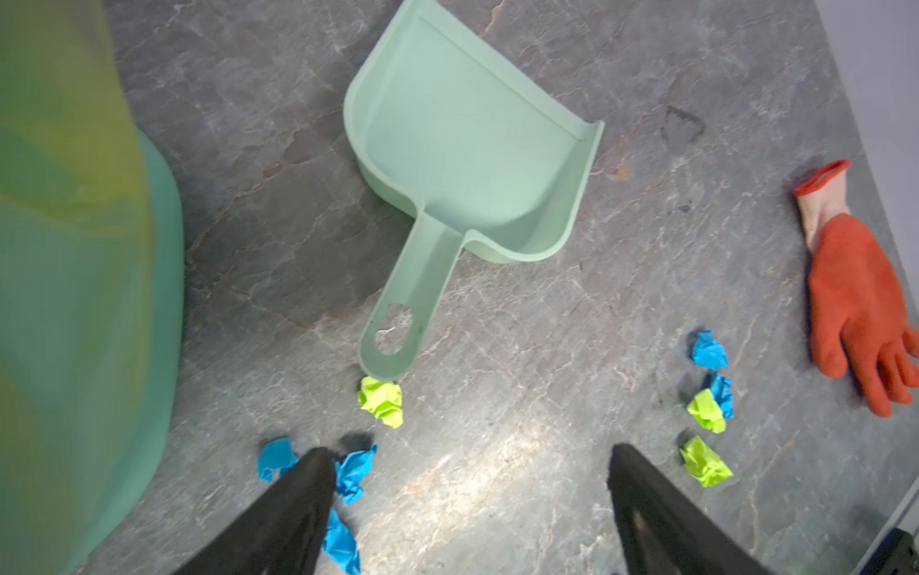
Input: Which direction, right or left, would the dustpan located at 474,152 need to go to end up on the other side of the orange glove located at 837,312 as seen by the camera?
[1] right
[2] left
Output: 1
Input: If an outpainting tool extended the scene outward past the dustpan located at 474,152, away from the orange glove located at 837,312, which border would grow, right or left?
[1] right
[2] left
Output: 2
